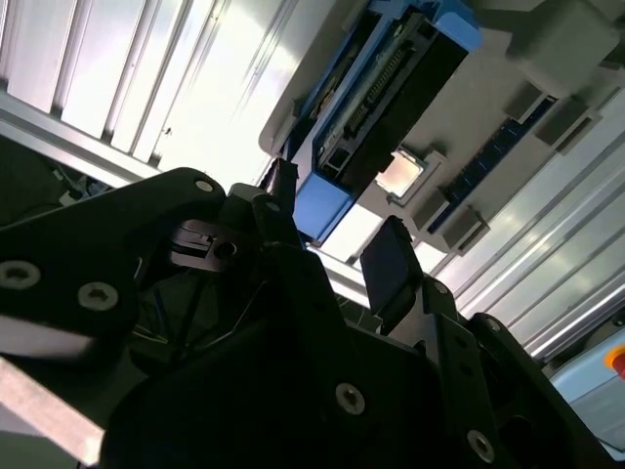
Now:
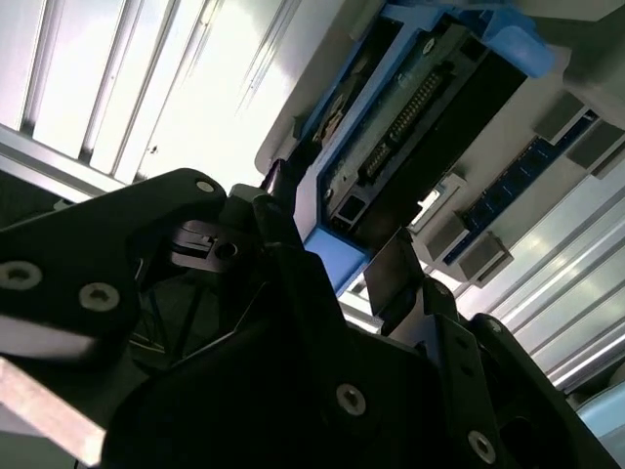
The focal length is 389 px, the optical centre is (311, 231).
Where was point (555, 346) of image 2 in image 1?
[533, 316]
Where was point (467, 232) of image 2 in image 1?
[448, 203]
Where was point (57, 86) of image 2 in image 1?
[84, 73]
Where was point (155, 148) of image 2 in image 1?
[169, 129]
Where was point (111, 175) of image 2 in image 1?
[130, 154]
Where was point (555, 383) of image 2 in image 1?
[534, 352]
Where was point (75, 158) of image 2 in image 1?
[98, 138]
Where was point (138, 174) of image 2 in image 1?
[153, 153]
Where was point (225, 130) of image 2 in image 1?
[232, 113]
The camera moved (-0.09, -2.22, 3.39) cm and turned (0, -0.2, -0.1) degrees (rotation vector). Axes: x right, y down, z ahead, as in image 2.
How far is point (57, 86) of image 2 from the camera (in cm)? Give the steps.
In image 1: (84, 73)
Lens distortion: small
With the camera's turn undone = (84, 73) rotated by (0, 0.2, 0.1) degrees = (86, 73)
Disparity in x = 86 - 57 = 29 px
Pixels from centre = 86 - 311 = -225 px
Depth = (focal length · move right - pixels from centre · move ahead) / disparity = (389 · (-0.09) - (-225) · 3.39) / 29 = (-35.01 - (-762.75)) / 29 = 727.74 / 29 = 25.1 cm
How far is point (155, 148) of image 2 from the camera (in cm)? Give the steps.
In image 1: (169, 129)
Lens distortion: small
With the camera's turn undone = (169, 129) rotated by (0, 0.2, 0.1) degrees = (171, 129)
Disparity in y = 129 - 148 = -19 px
Pixels from centre = 129 - 231 = -102 px
Depth = (focal length · move down - pixels from centre · move ahead) / disparity = (389 · (-2.22) - (-102) · 3.39) / (-19) = (-863.58 - (-345.78)) / (-19) = -517.8 / (-19) = 27.3 cm
